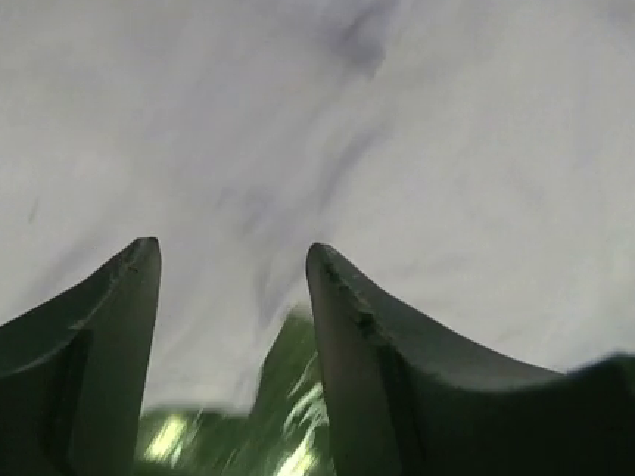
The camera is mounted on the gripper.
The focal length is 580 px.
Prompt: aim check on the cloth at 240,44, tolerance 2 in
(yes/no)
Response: Yes.

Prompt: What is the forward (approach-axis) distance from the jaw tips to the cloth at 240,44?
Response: 13.1 cm.

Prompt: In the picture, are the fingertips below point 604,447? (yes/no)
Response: No.

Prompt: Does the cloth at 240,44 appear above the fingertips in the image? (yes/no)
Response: Yes.

